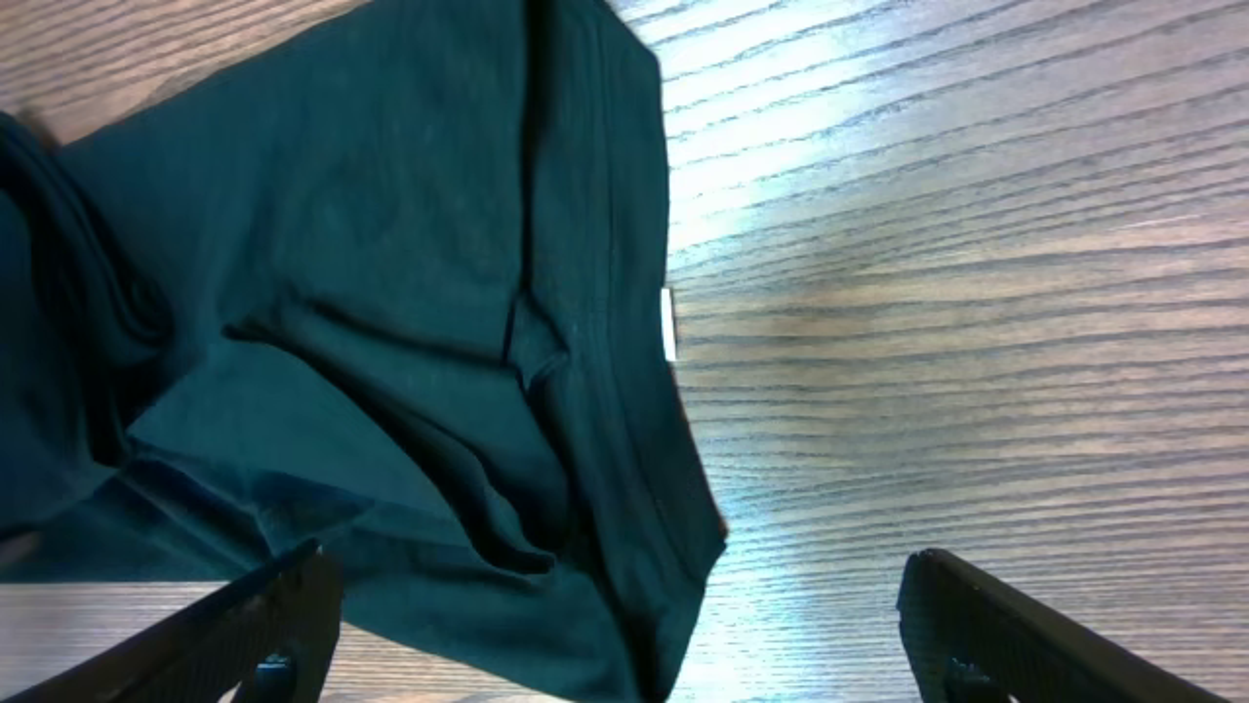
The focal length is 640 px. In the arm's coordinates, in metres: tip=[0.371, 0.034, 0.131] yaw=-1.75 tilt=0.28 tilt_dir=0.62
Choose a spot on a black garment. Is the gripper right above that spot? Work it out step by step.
Black garment: pixel (332, 264)
Going straight down, the gripper lands at: (698, 359)
Gap right in the picture ≈ -0.143 m
Gap up in the picture ≈ 0.030 m
Picture right, in the arm's axes = (cos(yaw), sin(yaw)) = (cos(-1.75), sin(-1.75)) = (-0.178, -0.984)
Picture up, in the arm's axes = (-sin(yaw), cos(yaw)) = (0.984, -0.178)
Move = gap right × picture right + gap up × picture up = -0.143 × (-0.178, -0.984) + 0.030 × (0.984, -0.178) = (0.055, 0.135) m
Target = tip + move = (0.371, 0.034) + (0.055, 0.135) = (0.426, 0.169) m
Length of the move = √(0.055² + 0.135²) = 0.146 m
Lined up (within 0.02 m)? 0.146 ≥ 0.02, so no
